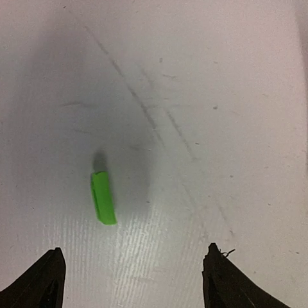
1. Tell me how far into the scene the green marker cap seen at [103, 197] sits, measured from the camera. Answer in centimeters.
16.5cm
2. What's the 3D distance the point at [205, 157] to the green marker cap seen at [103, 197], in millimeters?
93mm
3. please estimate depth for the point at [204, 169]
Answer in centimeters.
19.0cm
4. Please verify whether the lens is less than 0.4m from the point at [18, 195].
yes
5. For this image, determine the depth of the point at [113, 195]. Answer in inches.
6.8in
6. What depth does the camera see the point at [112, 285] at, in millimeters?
173mm
